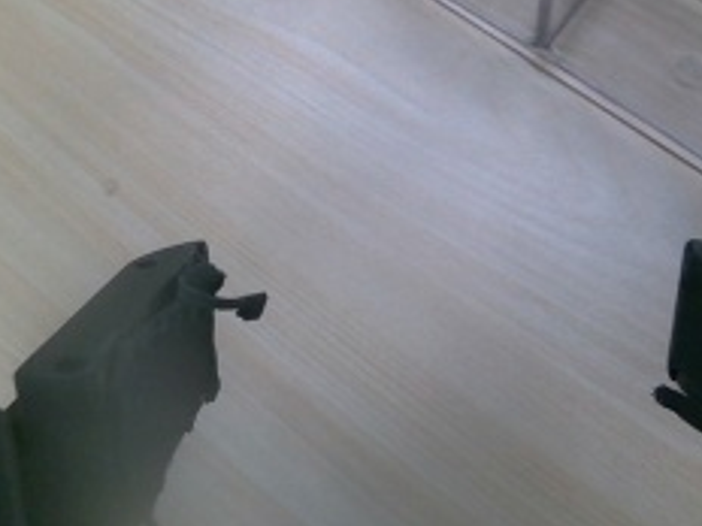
### Which is at less depth: the spot at pixel <558, 273> or the spot at pixel <77, 7>? Reply in plain English.
The nearer one is the spot at pixel <558, 273>.

### how far the spot at pixel <464, 500> from the spot at pixel <673, 457>
Reply in plain English.
Just about 6 centimeters.

### Determine whether the spot at pixel <92, 58> is positioned farther from the camera than the spot at pixel <413, 131>. Return a boolean.
true

### Where along the depth axis is the spot at pixel <682, 249>, counting from the camera? Reply in plain English.
The depth is 18 centimeters.

